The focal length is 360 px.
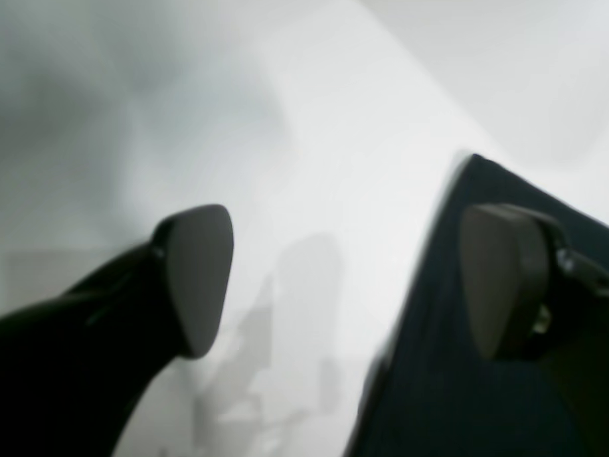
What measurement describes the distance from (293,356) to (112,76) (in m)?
0.185

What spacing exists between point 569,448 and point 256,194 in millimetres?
236

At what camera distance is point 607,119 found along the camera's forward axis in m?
0.216

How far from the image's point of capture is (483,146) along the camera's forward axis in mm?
213

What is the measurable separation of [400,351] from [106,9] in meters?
0.255

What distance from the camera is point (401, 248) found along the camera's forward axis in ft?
0.670

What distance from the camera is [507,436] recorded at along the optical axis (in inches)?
7.55

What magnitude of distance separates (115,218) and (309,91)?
0.128 metres

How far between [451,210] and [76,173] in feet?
0.688

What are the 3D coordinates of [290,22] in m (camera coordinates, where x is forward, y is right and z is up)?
(0.222, -0.008, 0.124)

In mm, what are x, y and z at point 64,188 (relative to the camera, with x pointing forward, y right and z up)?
(209, -126, 21)

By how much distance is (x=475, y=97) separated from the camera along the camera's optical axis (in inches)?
8.55

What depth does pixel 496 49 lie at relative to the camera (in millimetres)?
222

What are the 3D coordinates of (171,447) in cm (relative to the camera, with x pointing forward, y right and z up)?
(19.3, -6.7, -11.2)

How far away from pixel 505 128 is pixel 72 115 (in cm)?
25.2

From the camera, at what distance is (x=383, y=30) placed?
222 mm

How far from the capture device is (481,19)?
0.224 meters

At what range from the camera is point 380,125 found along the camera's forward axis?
0.214 metres
